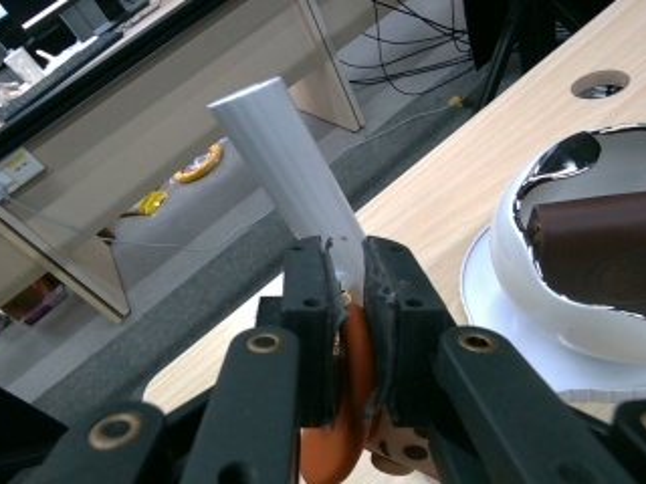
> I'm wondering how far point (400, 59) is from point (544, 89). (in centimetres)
177.1 centimetres
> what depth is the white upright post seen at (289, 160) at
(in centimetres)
11.8 centimetres
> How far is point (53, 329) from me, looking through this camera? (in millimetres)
1874 millimetres
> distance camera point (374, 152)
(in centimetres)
170.2 centimetres
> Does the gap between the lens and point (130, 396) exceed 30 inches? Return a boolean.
true
